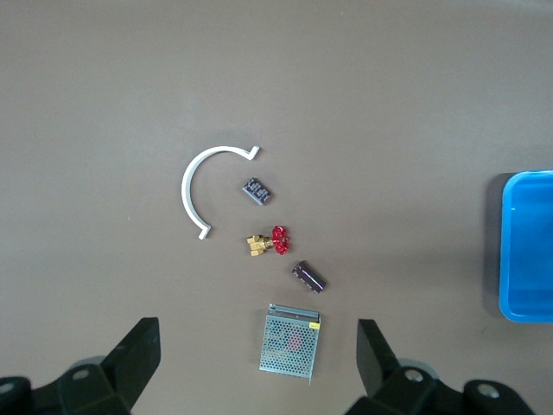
From the viewpoint of this photo, the spot at (431, 357) is 63.2 cm away.
The scene depth at the spot at (398, 316) is 62.9 cm.
The depth of the spot at (247, 300) is 65.0 cm.
